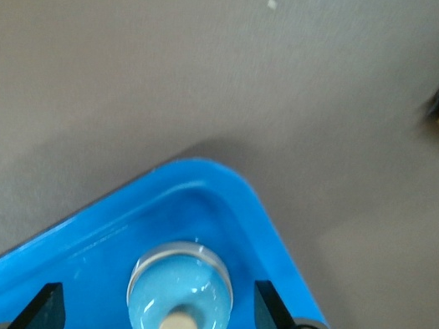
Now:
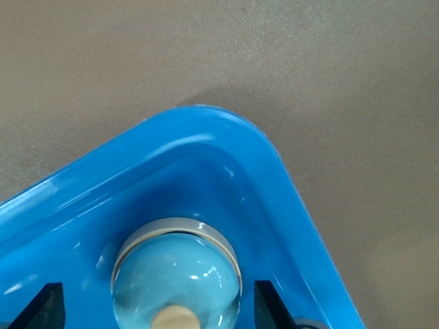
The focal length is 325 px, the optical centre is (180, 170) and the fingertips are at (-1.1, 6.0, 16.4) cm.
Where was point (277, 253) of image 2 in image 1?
[256, 266]
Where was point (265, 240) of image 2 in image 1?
[250, 258]
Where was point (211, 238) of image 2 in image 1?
[207, 258]
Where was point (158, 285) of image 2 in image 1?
[165, 297]
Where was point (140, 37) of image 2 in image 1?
[151, 101]
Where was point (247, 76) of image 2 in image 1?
[234, 129]
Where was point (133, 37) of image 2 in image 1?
[145, 101]
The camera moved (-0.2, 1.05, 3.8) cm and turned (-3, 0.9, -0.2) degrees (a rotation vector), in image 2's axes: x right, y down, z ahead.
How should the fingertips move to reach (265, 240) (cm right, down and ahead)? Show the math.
Same point in image 1: (250, 258)
Lens distortion: small
Without the rotation = (250, 258) rotated by (3, -0.9, 0.2) degrees = (244, 240)
Shift in x = 244 − 265 = -21 px
Pixels from centre = 244 − 180 = 64 px
Depth = (focal length × move right − pixels from centre × move ahead) ÷ shift = (325 × (-0.2) − 64 × 3.8) ÷ (-21) = (-65 − 243.2) ÷ (-21) = -308.2 ÷ (-21) = 14.7 cm
Right of the camera = (x − centre x) × depth ÷ focal length = (265 − 180) × 14.7 ÷ 325 = 3.8 cm
Down from the camera = (y − centre y) × depth ÷ focal length = (240 − 170) × 14.7 ÷ 325 = 3.2 cm
From the fingertips = (right, down, depth) − fingertips = (3.8, 3.2, 14.7) − (-1.1, 6.0, 16.4) = (4.9, -2.8, -1.7) cm
Would closing now pinch that exact spot? no
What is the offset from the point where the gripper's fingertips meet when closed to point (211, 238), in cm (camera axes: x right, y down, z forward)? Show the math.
Same point in image 1: (207, 258)
Lens distortion: small
Without the rotation = (207, 258) rotated by (3, -0.9, 0.2) degrees = (201, 240)
Shift in x = 201 − 211 = -10 px
Pixels from centre = 201 − 180 = 21 px
Depth = (focal length × move right − pixels from centre × move ahead) ÷ shift = (325 × (-0.2) − 21 × 3.8) ÷ (-10) = (-65 − 79.8) ÷ (-10) = -144.8 ÷ (-10) = 14.5 cm
Right of the camera = (x − centre x) × depth ÷ focal length = (211 − 180) × 14.5 ÷ 325 = 1.4 cm
Down from the camera = (y − centre y) × depth ÷ focal length = (238 − 170) × 14.5 ÷ 325 = 3.0 cm
From the fingertips = (right, down, depth) − fingertips = (1.4, 3.0, 14.5) − (-1.1, 6.0, 16.4) = (2.5, -3.0, -1.9) cm
Would closing now pinch that exact spot? no
